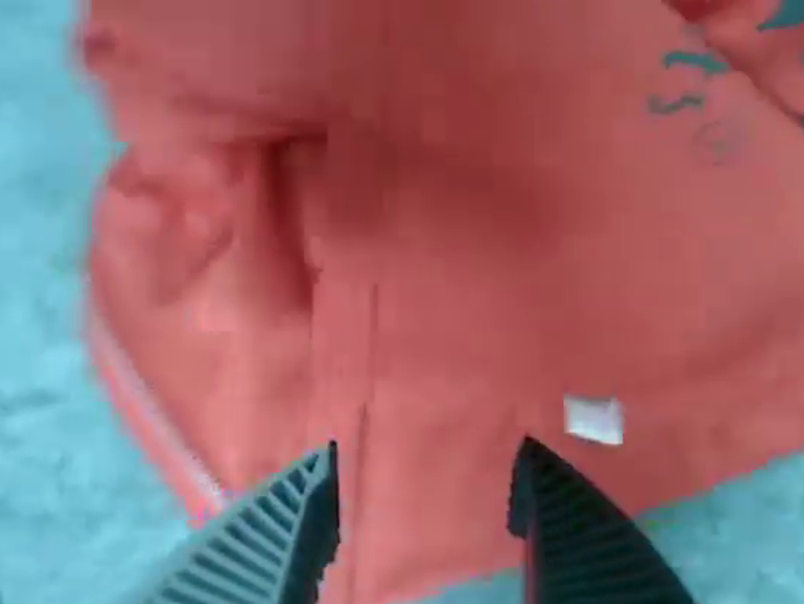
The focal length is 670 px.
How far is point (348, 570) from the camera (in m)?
0.206
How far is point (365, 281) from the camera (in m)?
0.176
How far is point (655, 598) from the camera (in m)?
0.088
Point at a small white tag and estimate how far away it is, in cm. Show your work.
Position in the image: (593, 420)
Edge pixels: (564, 418), (623, 422)
Span in pixels = √((623 − 564)² + (422 − 418)²) = 59 px
Actual span ≈ 1.7 cm
Depth = focal length × actual span ÷ span in pixels = 670 × 1.7 ÷ 59 = 19.3 cm
